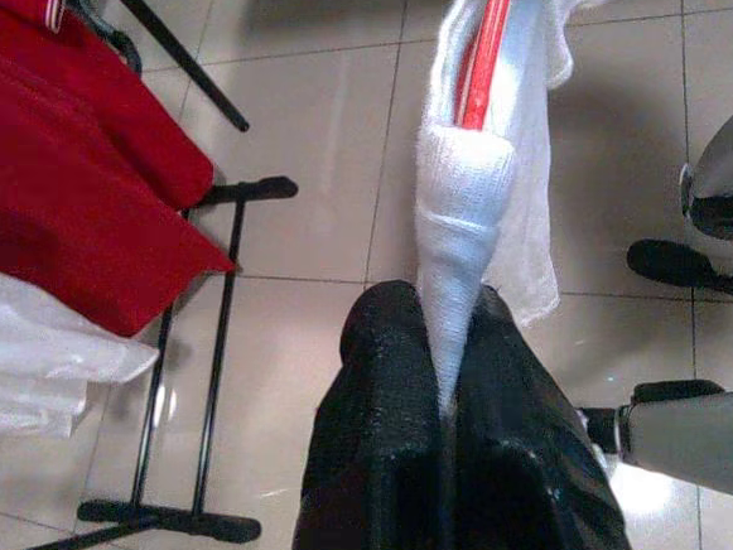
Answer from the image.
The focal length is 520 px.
**Question:** nearer the camera? point [456, 221] or point [208, 250]
Answer in JSON.
**Answer:** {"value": "point [456, 221]"}

**Question:** I need to know which is nearer the camera, point [110, 548] or point [685, 472]. Answer in JSON.
**Answer:** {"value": "point [685, 472]"}

**Question:** Measure the straight-line distance from point [208, 250] to point [175, 178]. (Unit: meters) Answer in JSON.
**Answer:** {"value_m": 0.144}

**Question:** How far is point [240, 348] from point [110, 548], in meters? Answer in JSON.
**Answer:** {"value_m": 0.464}

